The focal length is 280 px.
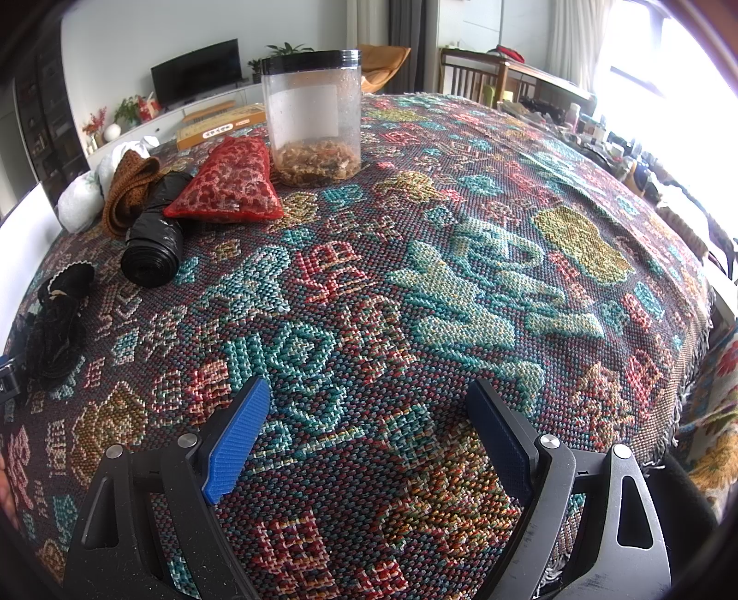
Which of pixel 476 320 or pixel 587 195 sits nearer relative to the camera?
pixel 476 320

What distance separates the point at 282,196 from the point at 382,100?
44.3 cm

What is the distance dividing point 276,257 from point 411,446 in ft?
0.43

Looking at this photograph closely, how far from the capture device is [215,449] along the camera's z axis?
0.06 meters

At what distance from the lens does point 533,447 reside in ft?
0.22

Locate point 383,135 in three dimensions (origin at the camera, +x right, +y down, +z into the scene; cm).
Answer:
(2.4, -21.9, 32.1)

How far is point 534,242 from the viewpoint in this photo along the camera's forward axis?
0.18 metres

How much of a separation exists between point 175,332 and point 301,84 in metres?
0.19

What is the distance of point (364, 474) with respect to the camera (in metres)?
0.10

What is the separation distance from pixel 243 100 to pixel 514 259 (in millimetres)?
2839

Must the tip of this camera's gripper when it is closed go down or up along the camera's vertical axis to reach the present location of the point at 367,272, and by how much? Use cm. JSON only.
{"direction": "up", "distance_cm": 5.5}

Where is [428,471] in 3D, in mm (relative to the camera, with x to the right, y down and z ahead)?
(25, 65, 96)

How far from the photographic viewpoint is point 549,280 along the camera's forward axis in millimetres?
159

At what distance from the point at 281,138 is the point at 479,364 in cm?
22.2

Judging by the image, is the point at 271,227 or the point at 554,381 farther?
the point at 271,227

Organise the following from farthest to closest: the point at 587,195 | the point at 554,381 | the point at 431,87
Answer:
the point at 431,87
the point at 587,195
the point at 554,381

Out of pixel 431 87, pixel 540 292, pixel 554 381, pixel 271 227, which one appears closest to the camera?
pixel 554 381

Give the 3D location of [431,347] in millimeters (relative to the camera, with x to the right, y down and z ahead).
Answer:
(31, 20, 131)

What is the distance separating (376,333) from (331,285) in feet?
0.13

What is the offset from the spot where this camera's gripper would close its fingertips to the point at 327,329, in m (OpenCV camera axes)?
(-0.019, -0.025, 0.008)

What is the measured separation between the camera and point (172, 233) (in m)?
0.15

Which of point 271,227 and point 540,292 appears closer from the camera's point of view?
point 540,292

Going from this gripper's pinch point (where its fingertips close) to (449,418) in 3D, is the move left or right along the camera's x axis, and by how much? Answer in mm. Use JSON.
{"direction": "right", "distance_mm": 35}

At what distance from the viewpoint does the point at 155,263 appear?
0.14m

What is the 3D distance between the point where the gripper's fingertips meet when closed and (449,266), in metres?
0.09

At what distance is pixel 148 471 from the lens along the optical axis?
0.05 m

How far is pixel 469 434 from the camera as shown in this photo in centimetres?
10.4
